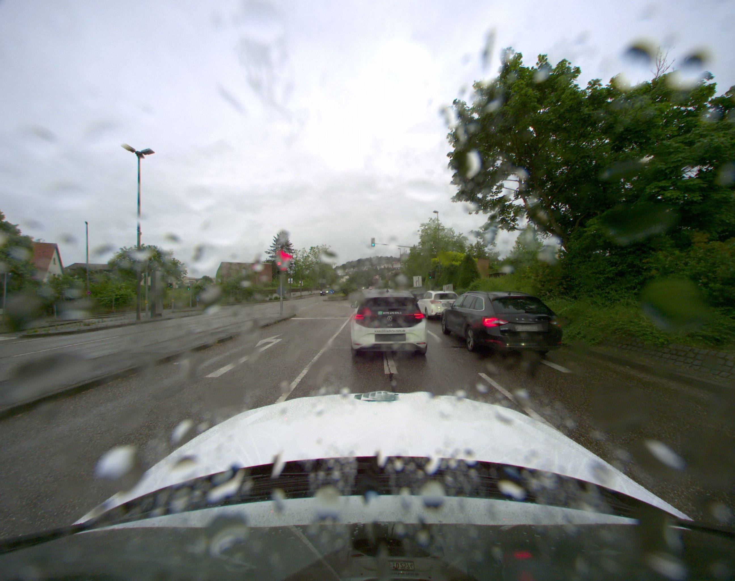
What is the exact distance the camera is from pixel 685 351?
517 cm

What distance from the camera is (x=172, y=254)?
246 feet

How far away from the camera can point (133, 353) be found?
21.0 ft

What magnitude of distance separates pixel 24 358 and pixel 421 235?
182 feet

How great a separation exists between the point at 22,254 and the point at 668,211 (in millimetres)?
47616

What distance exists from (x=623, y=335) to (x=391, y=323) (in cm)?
554

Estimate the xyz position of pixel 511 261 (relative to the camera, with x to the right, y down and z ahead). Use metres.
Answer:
(11.70, -2.25, 23.09)

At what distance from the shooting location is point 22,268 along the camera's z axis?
86.2 ft

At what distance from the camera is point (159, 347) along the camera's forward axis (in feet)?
23.2

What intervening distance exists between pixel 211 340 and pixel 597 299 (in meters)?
11.8

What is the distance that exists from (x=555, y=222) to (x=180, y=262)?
8518cm

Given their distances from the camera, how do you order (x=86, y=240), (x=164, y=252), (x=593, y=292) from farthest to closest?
(x=164, y=252)
(x=86, y=240)
(x=593, y=292)

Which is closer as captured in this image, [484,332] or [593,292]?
[484,332]

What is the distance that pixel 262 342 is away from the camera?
8.24 m

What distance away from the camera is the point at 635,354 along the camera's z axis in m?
5.93

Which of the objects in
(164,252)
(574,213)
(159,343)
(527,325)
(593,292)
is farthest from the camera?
(164,252)

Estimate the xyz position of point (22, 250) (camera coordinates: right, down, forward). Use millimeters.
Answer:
(-34407, -3693, 27013)

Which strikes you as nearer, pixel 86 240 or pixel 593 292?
pixel 593 292

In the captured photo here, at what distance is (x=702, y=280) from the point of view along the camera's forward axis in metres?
6.20

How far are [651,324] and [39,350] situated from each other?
52.6 ft

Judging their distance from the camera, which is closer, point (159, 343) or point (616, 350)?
point (616, 350)

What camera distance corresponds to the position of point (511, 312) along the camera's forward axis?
18.7 feet

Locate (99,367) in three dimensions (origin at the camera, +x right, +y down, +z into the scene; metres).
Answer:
(-5.26, 1.49, 5.29)
